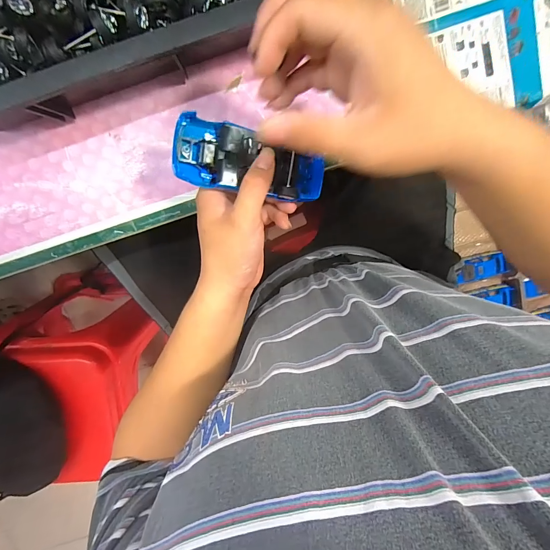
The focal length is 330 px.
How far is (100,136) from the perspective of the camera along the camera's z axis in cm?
35.3

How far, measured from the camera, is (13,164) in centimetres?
35.6

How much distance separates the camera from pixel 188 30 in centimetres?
26.0

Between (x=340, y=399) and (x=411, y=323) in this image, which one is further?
(x=411, y=323)

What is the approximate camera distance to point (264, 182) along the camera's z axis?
0.27 meters

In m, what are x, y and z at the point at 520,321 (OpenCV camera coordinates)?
(0.165, 0.031, 0.222)

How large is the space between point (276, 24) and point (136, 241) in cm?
37.7

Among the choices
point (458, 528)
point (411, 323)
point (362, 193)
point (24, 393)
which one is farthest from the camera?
point (24, 393)

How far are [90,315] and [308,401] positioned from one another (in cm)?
118.0

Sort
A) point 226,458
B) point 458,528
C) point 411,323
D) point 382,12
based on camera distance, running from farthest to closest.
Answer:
1. point 411,323
2. point 226,458
3. point 382,12
4. point 458,528

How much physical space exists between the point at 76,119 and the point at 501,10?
0.47 meters

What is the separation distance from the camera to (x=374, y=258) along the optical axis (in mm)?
423

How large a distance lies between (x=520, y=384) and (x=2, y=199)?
491mm

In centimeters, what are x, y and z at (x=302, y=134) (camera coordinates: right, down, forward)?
(1.6, -8.3, 19.4)

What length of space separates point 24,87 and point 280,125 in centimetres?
22.4

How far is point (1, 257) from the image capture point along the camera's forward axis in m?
0.37

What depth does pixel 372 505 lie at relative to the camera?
6.36 inches

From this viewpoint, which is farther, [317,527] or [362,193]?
[362,193]

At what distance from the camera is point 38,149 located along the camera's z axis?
352mm

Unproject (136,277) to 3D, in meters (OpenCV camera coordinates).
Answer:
(-0.214, 0.004, 0.508)

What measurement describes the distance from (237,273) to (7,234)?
28.8cm

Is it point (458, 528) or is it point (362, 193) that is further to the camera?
point (362, 193)

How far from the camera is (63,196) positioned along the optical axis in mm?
364
